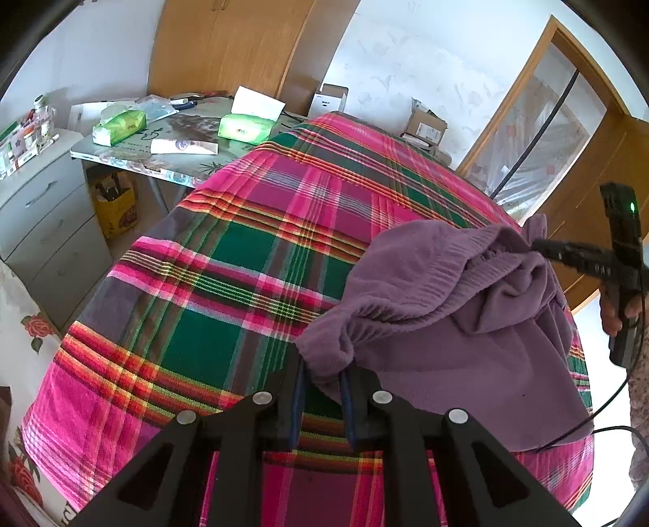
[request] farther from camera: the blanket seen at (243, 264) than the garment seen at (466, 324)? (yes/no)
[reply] No
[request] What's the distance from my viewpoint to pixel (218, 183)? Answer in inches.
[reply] 7.6 in
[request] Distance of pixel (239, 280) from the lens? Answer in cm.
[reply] 14.9 cm
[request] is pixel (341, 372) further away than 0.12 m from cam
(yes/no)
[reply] No
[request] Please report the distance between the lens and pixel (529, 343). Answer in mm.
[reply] 197 mm
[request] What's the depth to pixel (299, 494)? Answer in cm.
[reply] 8.9 cm
